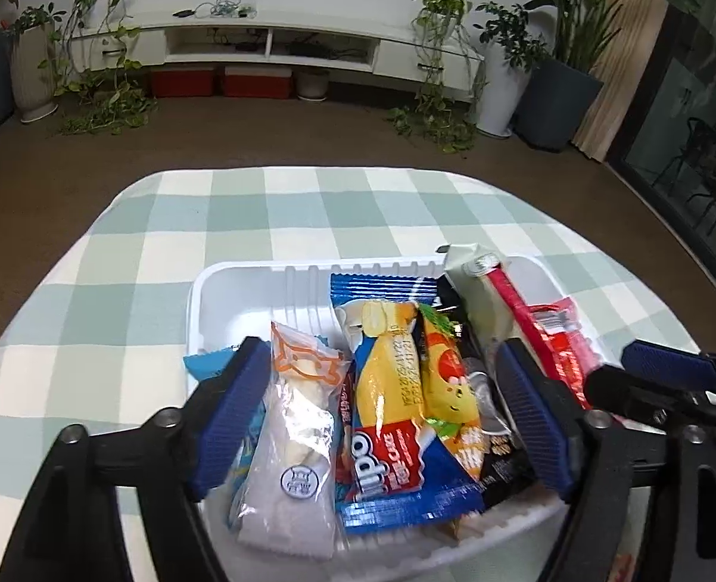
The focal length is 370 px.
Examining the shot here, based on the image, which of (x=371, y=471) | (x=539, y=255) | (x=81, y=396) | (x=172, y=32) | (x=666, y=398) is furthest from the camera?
(x=172, y=32)

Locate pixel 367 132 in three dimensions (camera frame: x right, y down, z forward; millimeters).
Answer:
(38, -697, 1519)

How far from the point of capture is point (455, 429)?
0.553 ft

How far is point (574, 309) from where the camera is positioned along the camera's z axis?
255 millimetres

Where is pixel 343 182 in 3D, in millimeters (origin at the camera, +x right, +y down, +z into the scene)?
(-16, -111, 367)

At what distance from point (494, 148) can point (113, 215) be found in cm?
183.1

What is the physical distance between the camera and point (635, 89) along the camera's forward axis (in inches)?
61.68

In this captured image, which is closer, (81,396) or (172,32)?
(81,396)

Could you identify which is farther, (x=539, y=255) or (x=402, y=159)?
(x=402, y=159)

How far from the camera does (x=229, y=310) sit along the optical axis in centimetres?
23.2

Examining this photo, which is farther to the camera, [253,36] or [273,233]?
[253,36]

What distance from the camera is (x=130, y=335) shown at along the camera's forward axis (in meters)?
0.208

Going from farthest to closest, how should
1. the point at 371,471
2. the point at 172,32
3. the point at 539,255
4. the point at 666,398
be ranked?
1. the point at 172,32
2. the point at 539,255
3. the point at 371,471
4. the point at 666,398

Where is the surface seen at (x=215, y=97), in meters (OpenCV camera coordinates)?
(-0.719, -0.920, 1.522)

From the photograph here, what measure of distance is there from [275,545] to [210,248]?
0.719 feet

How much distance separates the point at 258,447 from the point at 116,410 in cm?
10.2

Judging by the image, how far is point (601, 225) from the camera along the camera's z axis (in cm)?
144.1

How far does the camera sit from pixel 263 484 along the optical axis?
0.133 m

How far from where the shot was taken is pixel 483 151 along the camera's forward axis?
1651 mm

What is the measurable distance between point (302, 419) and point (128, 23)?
183.5 centimetres

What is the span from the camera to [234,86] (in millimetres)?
1503

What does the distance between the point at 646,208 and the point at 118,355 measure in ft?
8.446

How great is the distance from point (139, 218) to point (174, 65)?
160.4 centimetres
